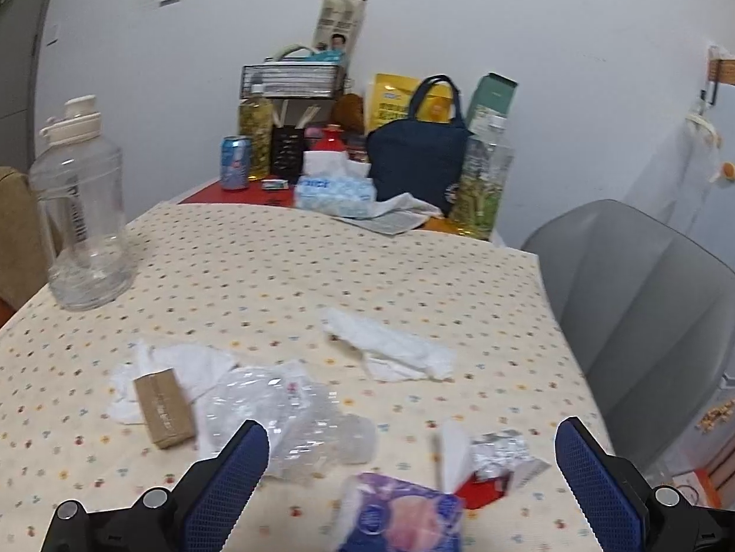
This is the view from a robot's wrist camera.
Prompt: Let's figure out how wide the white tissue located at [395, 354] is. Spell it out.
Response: Two inches

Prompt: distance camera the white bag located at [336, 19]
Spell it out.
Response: Twenty-six inches

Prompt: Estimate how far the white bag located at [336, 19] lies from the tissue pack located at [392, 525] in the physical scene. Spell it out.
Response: Forty inches

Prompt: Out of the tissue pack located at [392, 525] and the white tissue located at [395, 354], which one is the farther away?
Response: The white tissue

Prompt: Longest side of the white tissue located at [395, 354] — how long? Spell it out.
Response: Four inches

